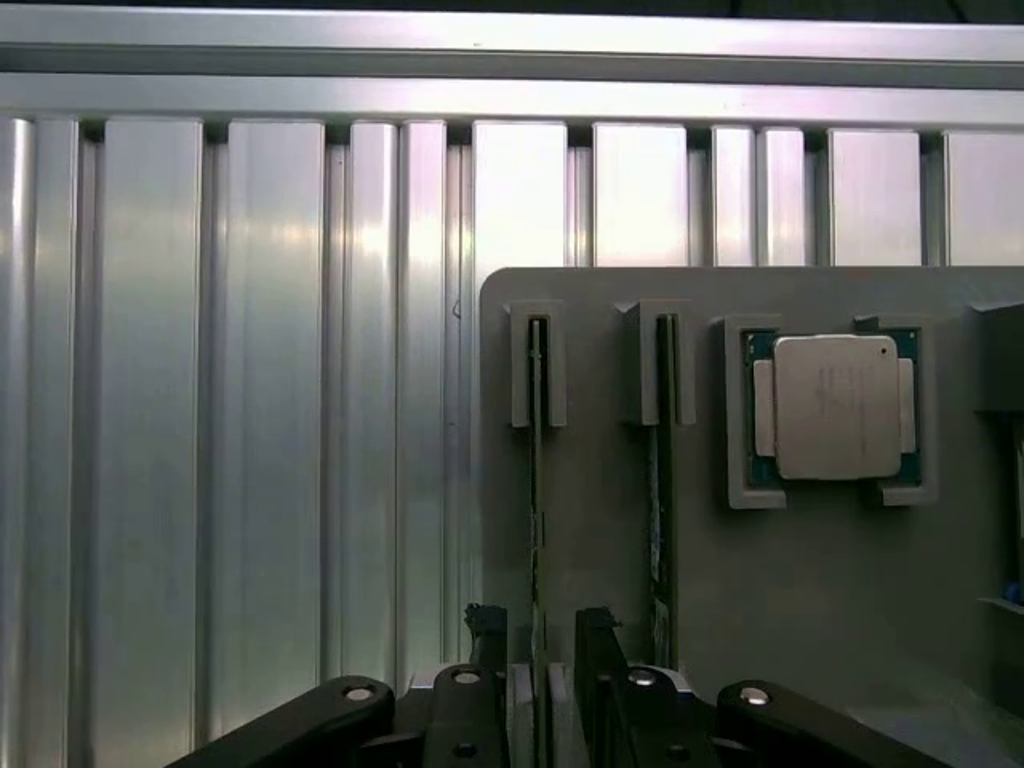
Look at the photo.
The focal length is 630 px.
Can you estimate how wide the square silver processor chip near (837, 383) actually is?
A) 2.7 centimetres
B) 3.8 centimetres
B) 3.8 centimetres
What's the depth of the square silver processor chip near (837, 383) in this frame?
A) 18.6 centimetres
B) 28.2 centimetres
A) 18.6 centimetres
